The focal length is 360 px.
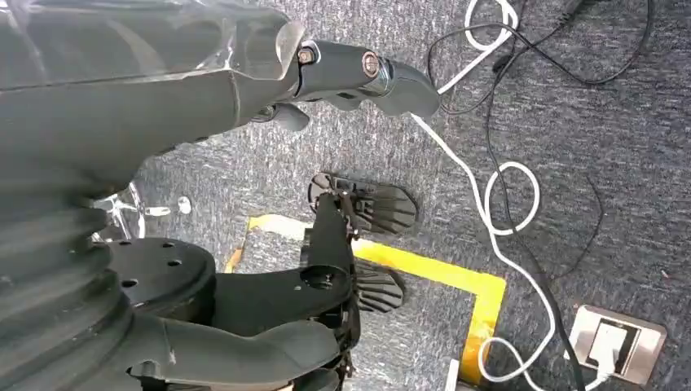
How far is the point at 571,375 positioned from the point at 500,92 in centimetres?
53.2

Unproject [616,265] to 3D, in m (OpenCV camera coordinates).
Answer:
(0.445, 0.111, 0.573)

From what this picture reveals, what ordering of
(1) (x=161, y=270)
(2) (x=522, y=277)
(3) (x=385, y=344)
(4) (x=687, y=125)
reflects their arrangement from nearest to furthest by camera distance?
1. (1) (x=161, y=270)
2. (4) (x=687, y=125)
3. (2) (x=522, y=277)
4. (3) (x=385, y=344)

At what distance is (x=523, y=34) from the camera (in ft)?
1.821

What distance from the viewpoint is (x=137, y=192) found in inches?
41.81

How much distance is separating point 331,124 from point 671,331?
2.266 feet

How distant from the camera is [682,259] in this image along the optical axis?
534 mm

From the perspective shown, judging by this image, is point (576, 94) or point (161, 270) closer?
point (161, 270)

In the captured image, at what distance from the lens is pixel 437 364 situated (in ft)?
2.515

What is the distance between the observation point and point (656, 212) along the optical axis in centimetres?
53.5

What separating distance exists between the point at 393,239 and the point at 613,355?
42.7 cm

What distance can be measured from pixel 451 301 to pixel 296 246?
14.94 inches

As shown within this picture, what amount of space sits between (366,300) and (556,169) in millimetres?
461

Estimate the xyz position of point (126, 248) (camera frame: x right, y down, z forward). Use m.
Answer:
(-0.169, 0.039, 0.273)

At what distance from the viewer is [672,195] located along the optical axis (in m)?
0.522

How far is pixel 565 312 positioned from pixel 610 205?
0.206 m

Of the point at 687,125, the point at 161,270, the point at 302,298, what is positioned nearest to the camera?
the point at 161,270

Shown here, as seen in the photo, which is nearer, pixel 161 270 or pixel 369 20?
pixel 161 270

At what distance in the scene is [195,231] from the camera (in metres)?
1.026

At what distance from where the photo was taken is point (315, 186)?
78.0 cm

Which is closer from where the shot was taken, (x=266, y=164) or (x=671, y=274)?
(x=671, y=274)

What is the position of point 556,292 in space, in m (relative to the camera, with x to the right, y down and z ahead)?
(0.376, 0.168, 0.624)

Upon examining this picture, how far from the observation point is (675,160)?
1.680 feet
